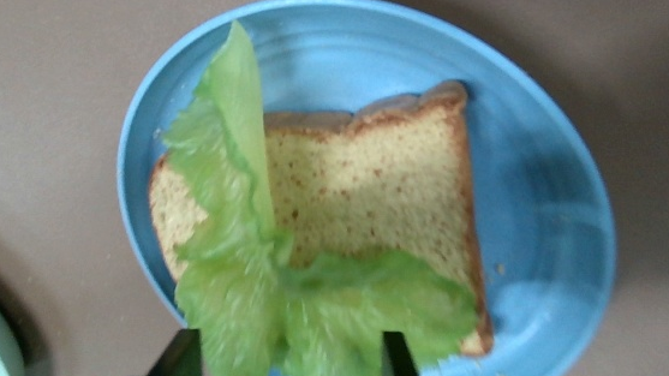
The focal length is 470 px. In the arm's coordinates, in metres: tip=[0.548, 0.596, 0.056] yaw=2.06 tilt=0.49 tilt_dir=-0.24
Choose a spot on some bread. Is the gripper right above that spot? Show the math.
Bread: pixel (368, 181)
Going straight down, the gripper lands at: (294, 353)
Gap right in the image ≈ 0.016 m
Gap up in the image ≈ 0.051 m
Image right, in the arm's axes = (cos(yaw), sin(yaw)) = (cos(2.06), sin(2.06)) = (-0.470, 0.883)
Image up, in the arm's axes = (-sin(yaw), cos(yaw)) = (-0.883, -0.470)
Move = gap right × image right + gap up × image up = 0.016 × (-0.470, 0.883) + 0.051 × (-0.883, -0.470) = (-0.053, -0.010) m
Target = tip + move = (0.548, 0.596) + (-0.053, -0.010) = (0.495, 0.586) m
Distance to move = √((-0.053)² + (-0.010)²) = 0.054 m
Lined up (within 0.02 m)? 0.054 ≥ 0.02, so no
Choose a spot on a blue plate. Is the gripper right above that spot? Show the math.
Blue plate: pixel (334, 53)
Going straight down, the gripper lands at: (294, 353)
Gap right in the image ≈ -0.001 m
Gap up in the image ≈ 0.094 m
Image right, in the arm's axes = (cos(yaw), sin(yaw)) = (cos(2.06), sin(2.06)) = (-0.470, 0.883)
Image up, in the arm's axes = (-sin(yaw), cos(yaw)) = (-0.883, -0.470)
Move = gap right × image right + gap up × image up = -0.001 × (-0.470, 0.883) + 0.094 × (-0.883, -0.470) = (-0.083, -0.045) m
Target = tip + move = (0.548, 0.596) + (-0.083, -0.045) = (0.465, 0.551) m
Distance to move = √((-0.083)² + (-0.045)²) = 0.094 m
Lined up (within 0.02 m)? 0.094 ≥ 0.02, so no
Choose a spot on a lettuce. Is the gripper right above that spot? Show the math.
Lettuce: pixel (312, 321)
Going straight down, the gripper lands at: (294, 353)
Gap right in the image ≈ 0.008 m
Gap up in the image ≈ 0.016 m
Image right, in the arm's axes = (cos(yaw), sin(yaw)) = (cos(2.06), sin(2.06)) = (-0.470, 0.883)
Image up, in the arm's axes = (-sin(yaw), cos(yaw)) = (-0.883, -0.470)
Move = gap right × image right + gap up × image up = 0.008 × (-0.470, 0.883) + 0.016 × (-0.883, -0.470) = (-0.018, 0.000) m
Target = tip + move = (0.548, 0.596) + (-0.018, 0.000) = (0.530, 0.596) m
Distance to move = √((-0.018)² + 0.000²) = 0.018 m
Lined up (within 0.02 m)? 0.018 < 0.02, so yes
